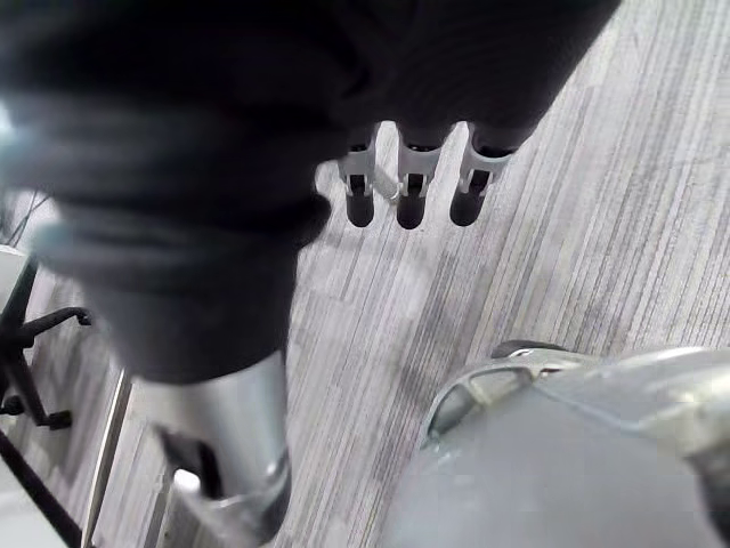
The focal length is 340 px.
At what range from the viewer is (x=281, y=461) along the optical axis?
0.263 feet

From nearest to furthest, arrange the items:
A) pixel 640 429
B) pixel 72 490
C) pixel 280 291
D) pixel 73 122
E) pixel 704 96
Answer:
1. pixel 73 122
2. pixel 280 291
3. pixel 640 429
4. pixel 704 96
5. pixel 72 490

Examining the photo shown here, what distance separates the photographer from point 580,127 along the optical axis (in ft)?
1.85

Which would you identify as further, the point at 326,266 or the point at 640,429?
the point at 326,266

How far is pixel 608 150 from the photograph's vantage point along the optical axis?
1.783 feet

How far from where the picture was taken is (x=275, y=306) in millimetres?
68

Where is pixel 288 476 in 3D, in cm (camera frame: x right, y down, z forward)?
(-1.6, 4.6, 8.5)

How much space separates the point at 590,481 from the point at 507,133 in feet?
0.57

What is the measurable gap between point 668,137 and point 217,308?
2.320 feet

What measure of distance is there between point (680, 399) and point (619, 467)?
0.05 metres

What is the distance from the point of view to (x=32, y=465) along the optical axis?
116.8 centimetres

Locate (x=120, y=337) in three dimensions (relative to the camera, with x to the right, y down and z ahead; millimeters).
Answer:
(-42, 9, 62)

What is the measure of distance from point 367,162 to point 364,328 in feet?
1.85

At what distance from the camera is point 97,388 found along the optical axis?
1039mm

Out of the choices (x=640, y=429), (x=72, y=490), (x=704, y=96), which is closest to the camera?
(x=640, y=429)

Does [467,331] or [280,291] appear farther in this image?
[467,331]

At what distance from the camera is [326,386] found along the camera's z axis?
2.340ft

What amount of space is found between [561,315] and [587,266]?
86 mm

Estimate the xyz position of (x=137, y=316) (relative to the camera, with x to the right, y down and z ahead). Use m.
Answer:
(-0.037, 0.005, 0.059)

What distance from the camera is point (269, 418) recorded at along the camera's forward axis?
7.6 cm

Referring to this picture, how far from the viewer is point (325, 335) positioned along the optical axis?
72.7 centimetres

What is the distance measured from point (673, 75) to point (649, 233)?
0.25 m

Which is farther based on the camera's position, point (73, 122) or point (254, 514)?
point (254, 514)
